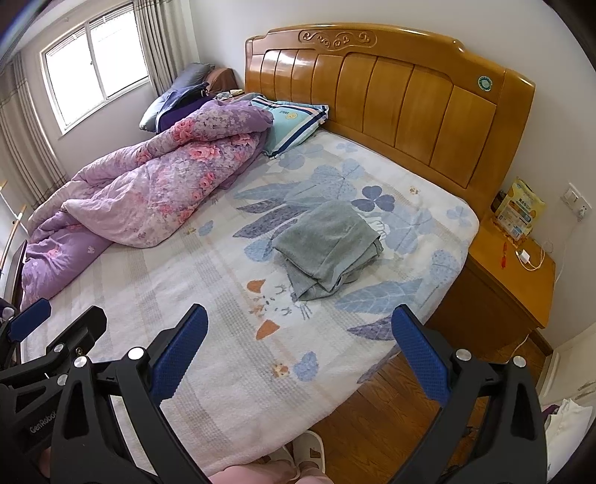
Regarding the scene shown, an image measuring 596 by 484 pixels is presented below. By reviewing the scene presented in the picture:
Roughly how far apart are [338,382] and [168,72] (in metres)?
3.231

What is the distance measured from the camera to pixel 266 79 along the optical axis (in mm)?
1234

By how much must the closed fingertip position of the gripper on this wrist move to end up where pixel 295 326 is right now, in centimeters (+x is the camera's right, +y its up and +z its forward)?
(-0.7, -16.3, 41.1)

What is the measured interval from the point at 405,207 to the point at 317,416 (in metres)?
0.690

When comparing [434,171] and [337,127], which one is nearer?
[434,171]

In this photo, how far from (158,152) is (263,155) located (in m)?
0.502

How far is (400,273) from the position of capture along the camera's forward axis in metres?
0.600

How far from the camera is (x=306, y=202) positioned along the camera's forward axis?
80.1 cm

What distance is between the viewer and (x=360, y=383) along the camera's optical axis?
1.517ft

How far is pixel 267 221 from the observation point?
761 mm

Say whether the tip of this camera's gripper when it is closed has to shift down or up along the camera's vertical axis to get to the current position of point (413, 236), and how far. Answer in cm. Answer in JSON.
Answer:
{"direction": "up", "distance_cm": 6.3}

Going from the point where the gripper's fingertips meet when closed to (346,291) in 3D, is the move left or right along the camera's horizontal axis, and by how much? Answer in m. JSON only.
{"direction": "right", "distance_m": 0.125}

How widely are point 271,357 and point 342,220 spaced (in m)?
0.408

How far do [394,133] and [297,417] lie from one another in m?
1.009

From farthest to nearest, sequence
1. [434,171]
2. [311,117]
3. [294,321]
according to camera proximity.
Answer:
[311,117] > [434,171] > [294,321]

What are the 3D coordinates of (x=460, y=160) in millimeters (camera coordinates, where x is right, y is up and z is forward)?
(583, 306, 635)

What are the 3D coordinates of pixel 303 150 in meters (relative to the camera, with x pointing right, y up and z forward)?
(0.025, 0.438, 1.008)

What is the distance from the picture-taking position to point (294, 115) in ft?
3.379

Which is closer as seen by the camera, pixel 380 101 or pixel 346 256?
pixel 346 256

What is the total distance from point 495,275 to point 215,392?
3.014 feet

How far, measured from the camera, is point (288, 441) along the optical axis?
0.382 meters

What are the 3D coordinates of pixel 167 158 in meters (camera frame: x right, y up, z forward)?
(-0.550, 0.365, 0.810)

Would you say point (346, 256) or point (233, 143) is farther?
point (233, 143)

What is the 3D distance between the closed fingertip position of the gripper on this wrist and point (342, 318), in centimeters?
45.1

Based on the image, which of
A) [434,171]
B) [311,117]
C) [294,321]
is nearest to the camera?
[294,321]

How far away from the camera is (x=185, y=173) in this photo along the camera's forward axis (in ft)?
2.512

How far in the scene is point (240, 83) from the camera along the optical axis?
1.768 metres
